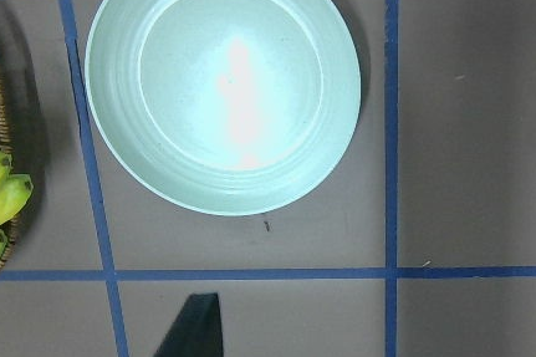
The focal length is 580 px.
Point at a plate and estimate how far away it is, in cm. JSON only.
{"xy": [223, 70], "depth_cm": 42.9}
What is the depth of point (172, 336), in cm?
12.1
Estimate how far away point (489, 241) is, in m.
0.47
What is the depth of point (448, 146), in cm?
45.0
